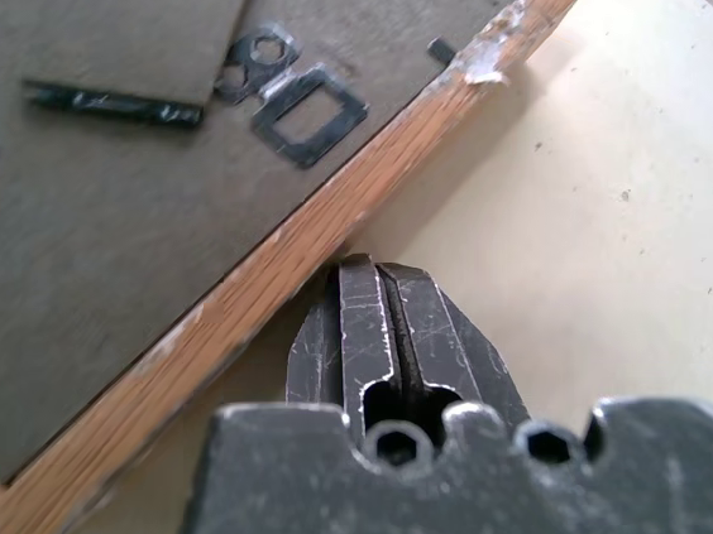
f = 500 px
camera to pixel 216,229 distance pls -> 8.6 centimeters
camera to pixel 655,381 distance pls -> 11.6 centimeters
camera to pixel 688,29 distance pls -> 16.6 centimeters
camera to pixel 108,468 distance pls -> 7.0 centimeters
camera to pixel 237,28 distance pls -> 10.0 centimeters
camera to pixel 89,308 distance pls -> 7.7 centimeters
